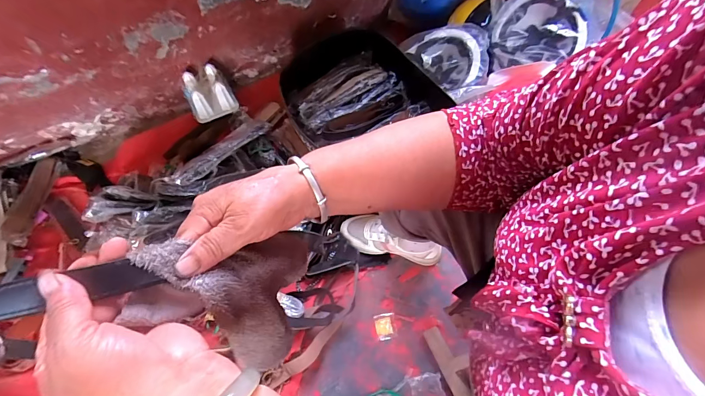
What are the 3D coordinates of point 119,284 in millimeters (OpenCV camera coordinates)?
(-156, 58, 223)

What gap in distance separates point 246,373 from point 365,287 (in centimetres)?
60.3

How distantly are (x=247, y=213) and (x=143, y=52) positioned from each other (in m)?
0.83

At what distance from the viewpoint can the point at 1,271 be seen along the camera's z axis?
28.45 inches

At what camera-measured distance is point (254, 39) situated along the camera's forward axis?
0.98 meters

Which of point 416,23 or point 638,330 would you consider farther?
point 416,23

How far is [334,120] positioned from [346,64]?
0.21 m

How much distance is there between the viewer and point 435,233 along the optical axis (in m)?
0.47

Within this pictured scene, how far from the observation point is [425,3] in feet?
3.45

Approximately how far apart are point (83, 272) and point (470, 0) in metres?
1.12

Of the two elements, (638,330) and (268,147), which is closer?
(638,330)

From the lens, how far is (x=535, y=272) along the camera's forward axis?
0.26 metres

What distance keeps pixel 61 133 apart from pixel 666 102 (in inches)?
46.79

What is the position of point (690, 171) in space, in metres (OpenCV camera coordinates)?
(0.169, -0.013, 0.174)

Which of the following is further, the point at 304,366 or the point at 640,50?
the point at 304,366

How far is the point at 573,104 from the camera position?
233 millimetres

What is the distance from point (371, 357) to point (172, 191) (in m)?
0.59

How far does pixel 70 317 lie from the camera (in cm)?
19.2

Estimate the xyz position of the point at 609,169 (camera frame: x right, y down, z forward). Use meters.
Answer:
(0.160, -0.018, 0.217)

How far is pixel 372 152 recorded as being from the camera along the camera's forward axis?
30.2cm

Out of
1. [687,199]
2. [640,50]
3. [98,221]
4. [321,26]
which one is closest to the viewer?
[687,199]

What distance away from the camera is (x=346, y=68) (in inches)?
36.56

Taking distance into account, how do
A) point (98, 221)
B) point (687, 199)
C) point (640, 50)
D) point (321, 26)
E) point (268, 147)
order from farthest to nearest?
point (321, 26)
point (268, 147)
point (98, 221)
point (640, 50)
point (687, 199)
